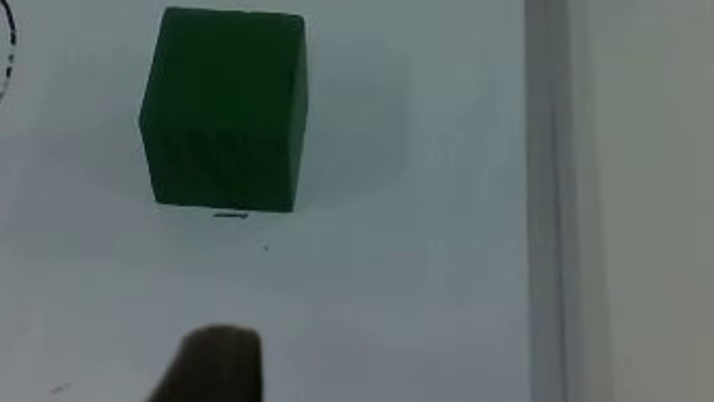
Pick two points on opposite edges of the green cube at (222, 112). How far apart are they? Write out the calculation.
Actual span ≈ 6.8 cm
Endpoints: (218, 208), (228, 10)
Apparent span = √((228 - 218)² + (208 - 10)²) = 198 px
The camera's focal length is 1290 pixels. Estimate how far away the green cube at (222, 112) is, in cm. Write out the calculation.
Distance = focal length × actual span / apparent span = 1290 × 6.8 / 198 = 44.3 cm
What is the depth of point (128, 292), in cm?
42.9
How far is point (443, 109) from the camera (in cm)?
47.1
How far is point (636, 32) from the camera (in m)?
0.494
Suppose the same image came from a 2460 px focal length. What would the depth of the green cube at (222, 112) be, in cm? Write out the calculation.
Distance = focal length × actual span / apparent span = 2460 × 6.8 / 198 = 84.5 cm
